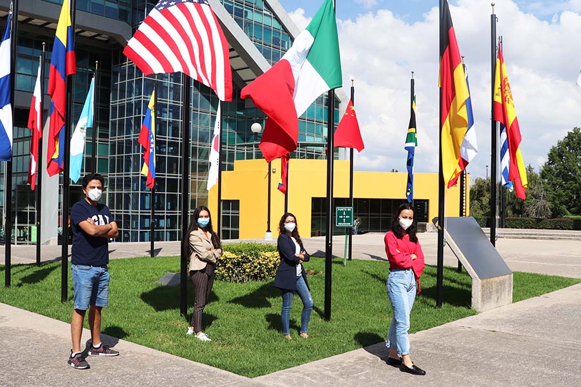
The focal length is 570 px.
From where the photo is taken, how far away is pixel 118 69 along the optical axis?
35.8 meters

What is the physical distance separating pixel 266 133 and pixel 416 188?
3311cm

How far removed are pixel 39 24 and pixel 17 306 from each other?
25.7 m

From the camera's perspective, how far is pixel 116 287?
11.6 m

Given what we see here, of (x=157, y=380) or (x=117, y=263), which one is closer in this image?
(x=157, y=380)

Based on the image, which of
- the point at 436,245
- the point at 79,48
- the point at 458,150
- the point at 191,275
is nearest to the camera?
the point at 191,275

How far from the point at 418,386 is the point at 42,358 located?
398cm

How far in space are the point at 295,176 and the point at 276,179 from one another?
144 cm

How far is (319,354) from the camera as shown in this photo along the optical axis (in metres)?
6.68

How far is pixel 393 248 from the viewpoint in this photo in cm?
616

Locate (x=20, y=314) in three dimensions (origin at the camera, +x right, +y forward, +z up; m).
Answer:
(-4.13, 8.80, -1.86)

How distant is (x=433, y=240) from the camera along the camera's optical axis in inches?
1212

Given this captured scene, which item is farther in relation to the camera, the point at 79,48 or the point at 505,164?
the point at 79,48

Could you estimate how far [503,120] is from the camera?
41.6ft

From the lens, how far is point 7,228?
11609 mm

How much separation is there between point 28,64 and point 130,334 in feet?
92.1

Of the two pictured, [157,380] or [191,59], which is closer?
[157,380]

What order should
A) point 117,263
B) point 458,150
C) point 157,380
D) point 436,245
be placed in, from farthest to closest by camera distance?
1. point 436,245
2. point 117,263
3. point 458,150
4. point 157,380

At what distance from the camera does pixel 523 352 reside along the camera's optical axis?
6867mm

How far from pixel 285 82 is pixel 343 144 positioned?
27.7 ft

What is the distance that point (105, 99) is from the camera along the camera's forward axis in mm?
36688

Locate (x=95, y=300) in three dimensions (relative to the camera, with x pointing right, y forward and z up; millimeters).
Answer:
(-2123, 6258, -1172)

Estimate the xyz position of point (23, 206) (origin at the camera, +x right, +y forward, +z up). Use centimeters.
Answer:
(-1493, 3209, -70)
